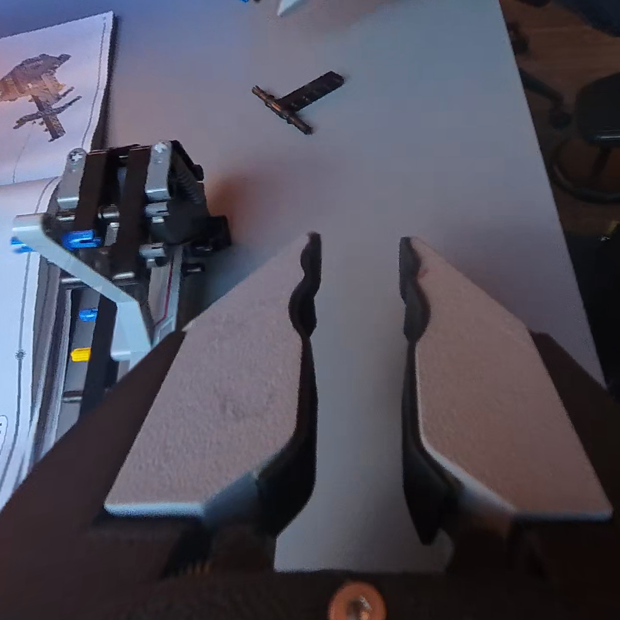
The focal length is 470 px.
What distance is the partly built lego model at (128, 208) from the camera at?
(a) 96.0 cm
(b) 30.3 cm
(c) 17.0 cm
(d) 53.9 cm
(c)
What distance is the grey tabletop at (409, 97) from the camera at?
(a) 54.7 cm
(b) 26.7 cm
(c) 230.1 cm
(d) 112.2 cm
(b)
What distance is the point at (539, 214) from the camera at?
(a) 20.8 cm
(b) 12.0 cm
(a)
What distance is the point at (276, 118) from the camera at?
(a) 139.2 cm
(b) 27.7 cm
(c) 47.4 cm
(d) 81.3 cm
(b)
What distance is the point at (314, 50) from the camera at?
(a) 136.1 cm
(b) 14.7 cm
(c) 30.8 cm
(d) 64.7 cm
(c)
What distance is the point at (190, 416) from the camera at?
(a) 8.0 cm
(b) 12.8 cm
(a)
